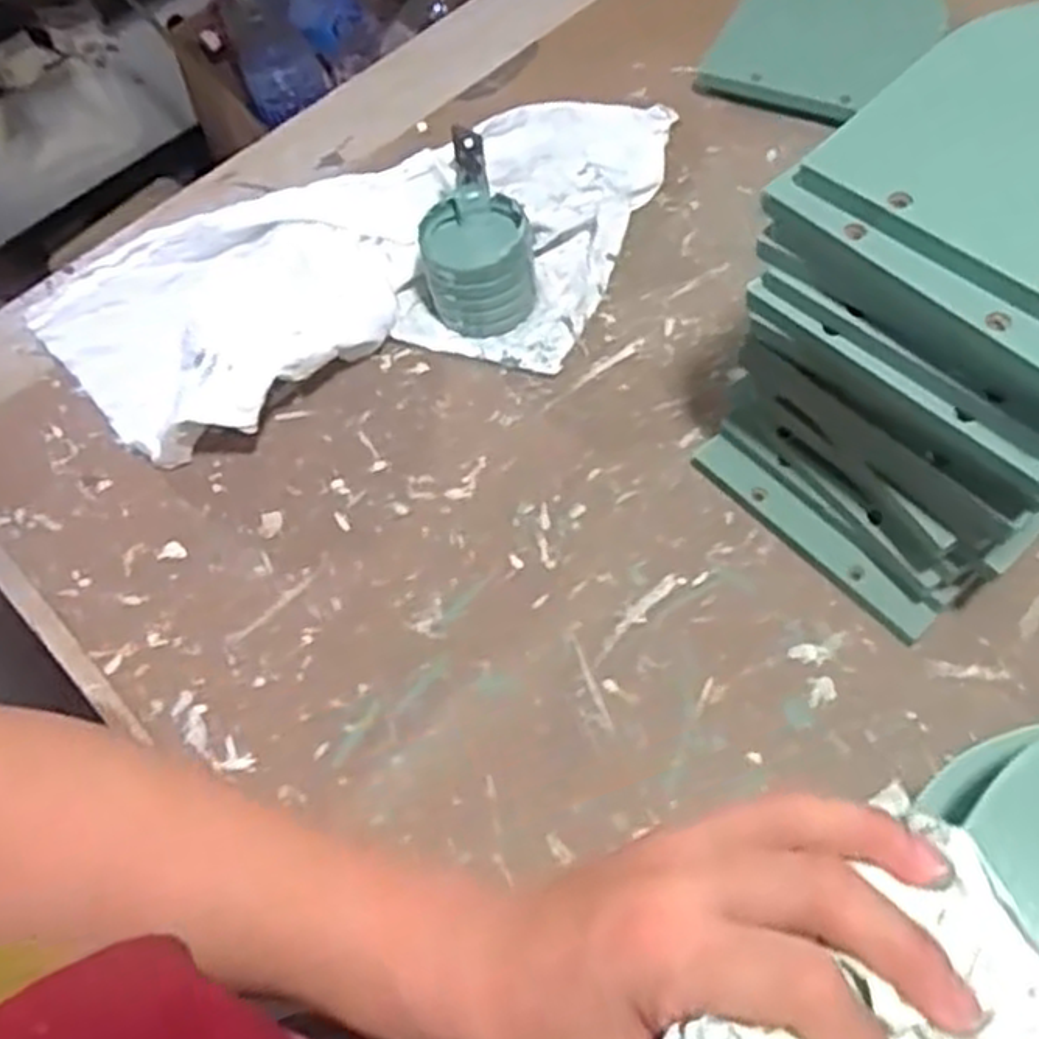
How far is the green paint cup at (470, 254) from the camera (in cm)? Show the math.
Endpoints: (479, 189), (479, 340)
Physical size ≈ 9.1 cm
Apparent size = 340 - 189 = 151 px
Focal length ≈ 1020 px
Distance = focal length * physical size / apparent size = 1020 * 9.1 / 151 = 61.5 cm
